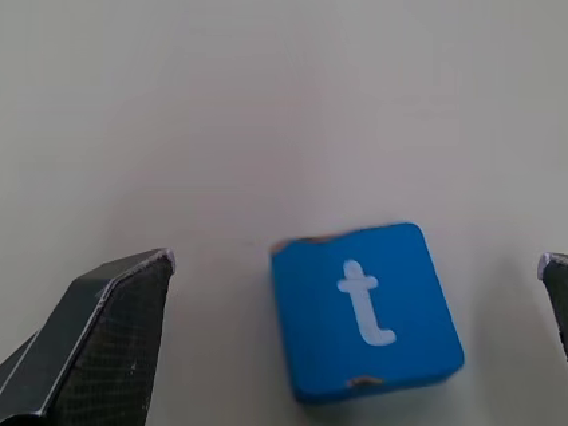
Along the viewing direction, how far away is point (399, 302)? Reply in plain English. In camera coordinates, point (399, 302) has a depth of 3.7 inches.
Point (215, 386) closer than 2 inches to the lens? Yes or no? no
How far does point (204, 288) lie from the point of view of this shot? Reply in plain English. The photo places point (204, 288) at a depth of 4.2 inches.
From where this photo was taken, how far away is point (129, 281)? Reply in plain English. Point (129, 281) has a depth from the camera of 3.1 inches.
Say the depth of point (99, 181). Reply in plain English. The distance between the lens and point (99, 181) is 4.6 inches.
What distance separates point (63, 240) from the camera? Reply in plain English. The camera sees point (63, 240) at a depth of 4.3 inches.
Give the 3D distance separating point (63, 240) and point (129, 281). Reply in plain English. The 3D distance between point (63, 240) and point (129, 281) comes to 1.5 inches.
